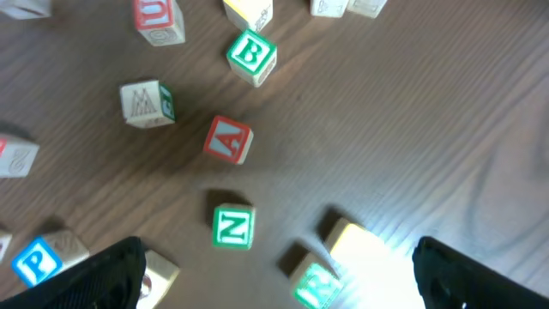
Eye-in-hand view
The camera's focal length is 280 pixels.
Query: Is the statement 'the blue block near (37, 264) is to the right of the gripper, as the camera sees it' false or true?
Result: false
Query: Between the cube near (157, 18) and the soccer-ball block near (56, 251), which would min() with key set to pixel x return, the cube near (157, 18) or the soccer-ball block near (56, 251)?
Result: the soccer-ball block
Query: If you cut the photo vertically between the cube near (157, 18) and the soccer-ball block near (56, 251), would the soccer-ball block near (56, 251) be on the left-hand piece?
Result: yes
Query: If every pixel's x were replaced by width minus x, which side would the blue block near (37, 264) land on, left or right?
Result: right
